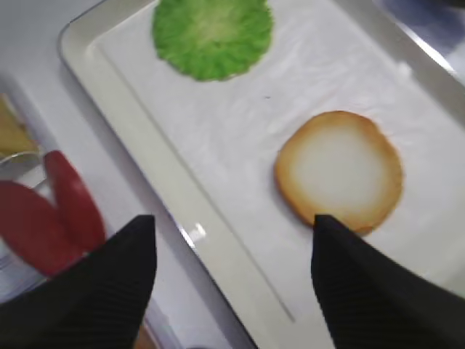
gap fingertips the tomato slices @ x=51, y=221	209 mm
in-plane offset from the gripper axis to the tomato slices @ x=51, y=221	139 mm left, 75 mm down
